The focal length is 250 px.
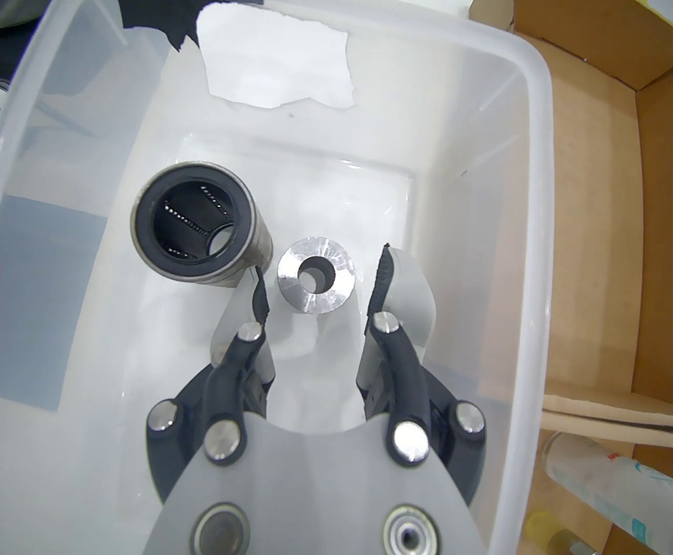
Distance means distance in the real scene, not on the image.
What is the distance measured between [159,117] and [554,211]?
0.31m

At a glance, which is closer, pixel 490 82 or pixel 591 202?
pixel 490 82

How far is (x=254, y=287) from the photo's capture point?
0.11m

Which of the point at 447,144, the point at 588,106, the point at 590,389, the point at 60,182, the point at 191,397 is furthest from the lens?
the point at 588,106

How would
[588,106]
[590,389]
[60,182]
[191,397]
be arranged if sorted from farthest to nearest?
[588,106], [590,389], [60,182], [191,397]

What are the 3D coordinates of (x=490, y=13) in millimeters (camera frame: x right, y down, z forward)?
(119, -190, 166)

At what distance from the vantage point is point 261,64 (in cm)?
11.9

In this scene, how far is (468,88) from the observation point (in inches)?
4.46

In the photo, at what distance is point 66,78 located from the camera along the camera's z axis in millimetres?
90

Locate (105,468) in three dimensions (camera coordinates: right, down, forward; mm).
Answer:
(-148, 131, 153)

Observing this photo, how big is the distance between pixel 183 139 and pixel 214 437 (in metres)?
0.20

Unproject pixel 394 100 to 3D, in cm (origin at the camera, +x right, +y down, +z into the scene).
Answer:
(3.4, -8.9, 12.9)

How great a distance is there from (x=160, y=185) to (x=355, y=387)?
0.16m

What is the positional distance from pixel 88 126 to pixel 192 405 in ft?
0.43

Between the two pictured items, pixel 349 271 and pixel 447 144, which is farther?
pixel 447 144

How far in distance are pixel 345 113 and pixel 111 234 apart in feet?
0.56

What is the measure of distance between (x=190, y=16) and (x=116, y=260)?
147 millimetres

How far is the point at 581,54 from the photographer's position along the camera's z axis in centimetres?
21.2

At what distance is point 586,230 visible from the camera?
197mm

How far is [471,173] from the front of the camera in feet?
0.42

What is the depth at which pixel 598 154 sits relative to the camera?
207 mm

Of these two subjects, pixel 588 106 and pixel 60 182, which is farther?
pixel 588 106

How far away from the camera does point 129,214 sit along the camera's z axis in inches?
6.55
